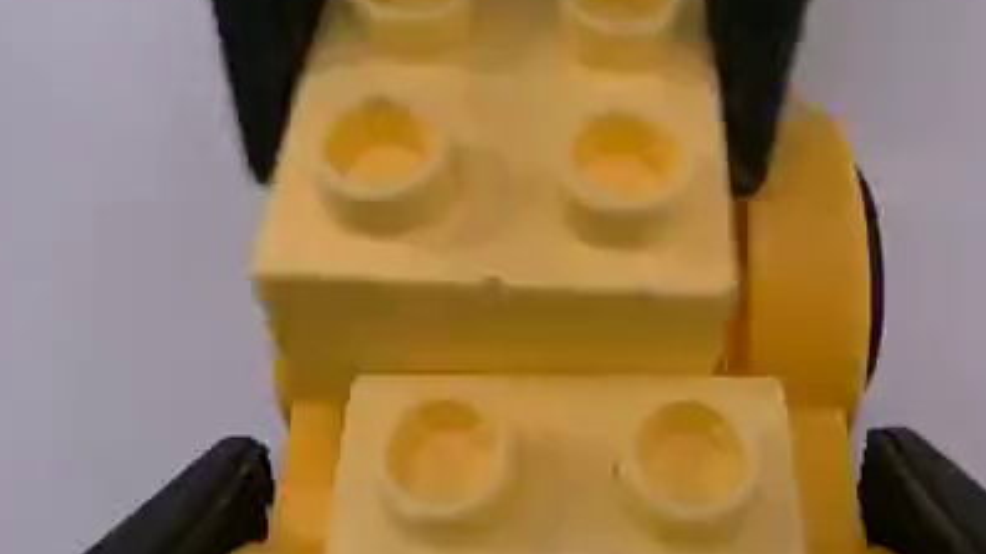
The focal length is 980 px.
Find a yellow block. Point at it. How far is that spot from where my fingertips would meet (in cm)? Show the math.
Where the fingertips would meet: pixel (579, 490), depth ≈ 9.5 cm
Yellow block: pixel (555, 545), depth ≈ 6.3 cm
Forward = object depth - fingertip depth = 6.3 - 9.5 = -3.2 cm
Right of the fingertips ≈ -0.2 cm
Down from the fingertips ≈ -0.8 cm
Total distance = sqrt(forward^2 + right^2 + down^2) = sqrt((-3.2)^2 + (-0.2)^2 + (-0.8)^2) = 3.3 cm
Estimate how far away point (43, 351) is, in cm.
11.7
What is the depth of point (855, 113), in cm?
14.3
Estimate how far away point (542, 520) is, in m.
0.064
